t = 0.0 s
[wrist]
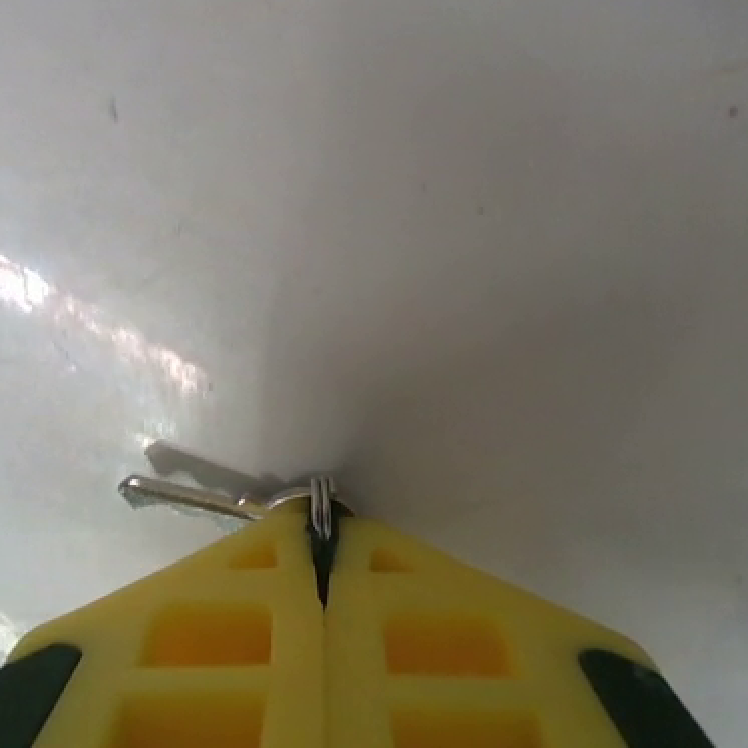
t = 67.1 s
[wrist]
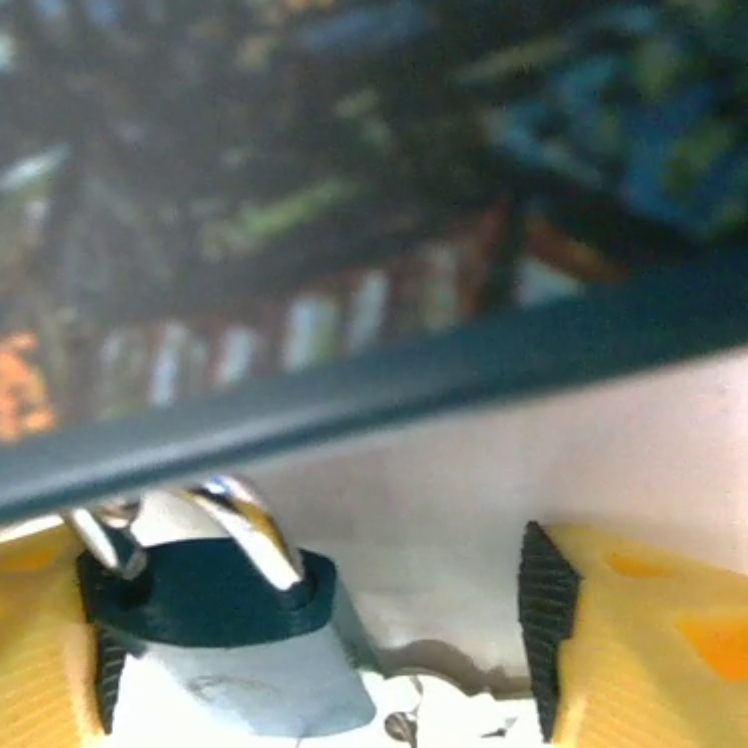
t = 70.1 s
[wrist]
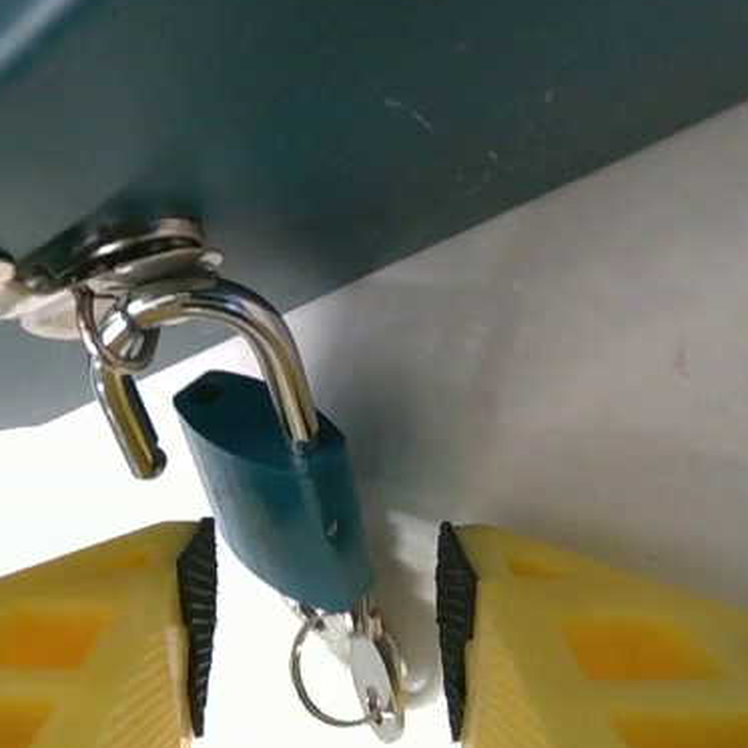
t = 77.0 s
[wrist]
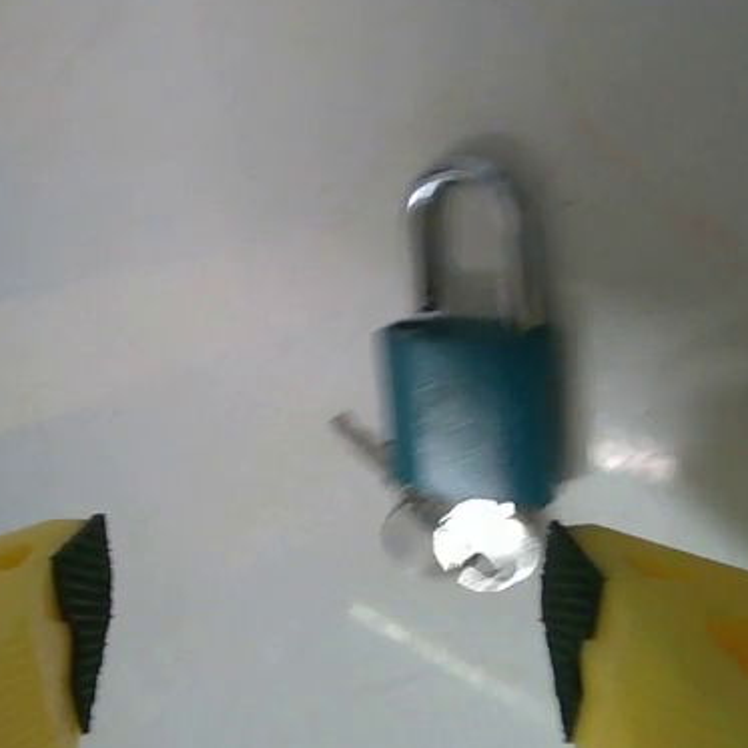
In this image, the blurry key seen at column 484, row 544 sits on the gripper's right.
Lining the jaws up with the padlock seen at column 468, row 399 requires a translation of 0.02 m to the right and 0.01 m up.
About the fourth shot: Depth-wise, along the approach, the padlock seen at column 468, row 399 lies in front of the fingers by 0.02 m.
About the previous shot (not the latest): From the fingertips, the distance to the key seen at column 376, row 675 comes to 0.02 m.
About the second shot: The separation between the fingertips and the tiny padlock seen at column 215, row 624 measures 0.02 m.
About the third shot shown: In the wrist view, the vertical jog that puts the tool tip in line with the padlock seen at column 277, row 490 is 0.01 m up.
